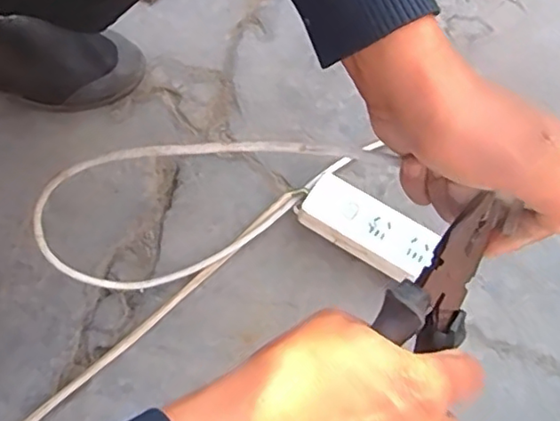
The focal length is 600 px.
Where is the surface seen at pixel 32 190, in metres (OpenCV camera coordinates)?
(-0.260, -0.021, 0.646)

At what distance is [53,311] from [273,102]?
312mm

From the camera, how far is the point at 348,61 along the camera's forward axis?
12.71 inches

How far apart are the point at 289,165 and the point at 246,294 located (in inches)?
5.59

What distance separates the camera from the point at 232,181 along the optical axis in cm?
64.4

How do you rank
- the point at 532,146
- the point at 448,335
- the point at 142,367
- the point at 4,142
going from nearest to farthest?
the point at 532,146, the point at 448,335, the point at 142,367, the point at 4,142

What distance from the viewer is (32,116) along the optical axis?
670 millimetres

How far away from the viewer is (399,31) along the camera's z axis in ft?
0.95

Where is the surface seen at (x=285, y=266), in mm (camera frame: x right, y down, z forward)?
(6, 58, 621)

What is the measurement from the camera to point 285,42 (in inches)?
27.08

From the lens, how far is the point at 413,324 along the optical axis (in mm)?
302

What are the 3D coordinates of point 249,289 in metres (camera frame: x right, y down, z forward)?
(-0.031, 0.080, 0.612)

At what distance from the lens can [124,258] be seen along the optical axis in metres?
0.63

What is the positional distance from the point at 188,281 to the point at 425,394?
0.36 metres

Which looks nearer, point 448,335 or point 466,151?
point 466,151

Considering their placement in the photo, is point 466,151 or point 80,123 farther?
point 80,123

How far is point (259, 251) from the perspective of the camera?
24.66 inches

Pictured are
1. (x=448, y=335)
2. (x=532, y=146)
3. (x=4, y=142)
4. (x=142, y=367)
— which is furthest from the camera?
(x=4, y=142)

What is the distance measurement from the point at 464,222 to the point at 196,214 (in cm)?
37.3

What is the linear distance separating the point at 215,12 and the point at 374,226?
0.32m

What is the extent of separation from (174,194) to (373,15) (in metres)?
0.39

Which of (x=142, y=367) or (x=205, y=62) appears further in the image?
(x=205, y=62)

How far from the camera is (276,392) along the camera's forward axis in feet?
0.91
